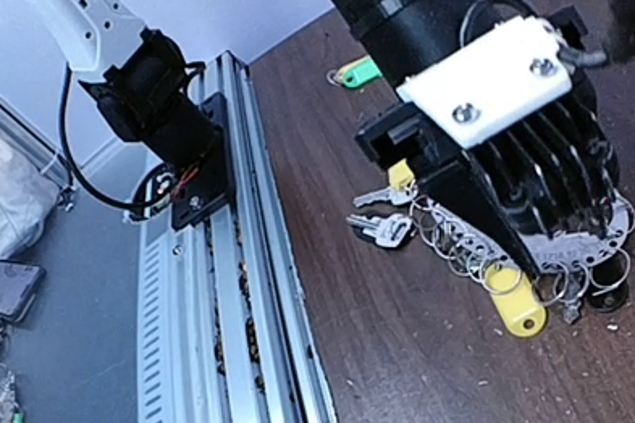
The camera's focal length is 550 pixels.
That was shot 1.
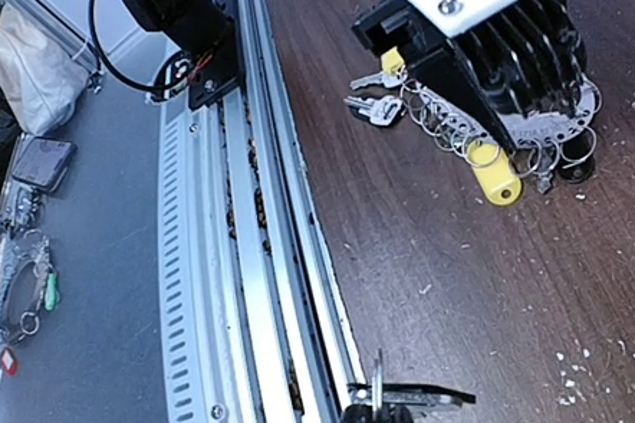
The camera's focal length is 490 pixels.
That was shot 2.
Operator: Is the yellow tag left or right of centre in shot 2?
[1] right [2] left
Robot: 1
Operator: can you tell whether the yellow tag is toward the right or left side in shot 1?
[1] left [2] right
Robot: 2
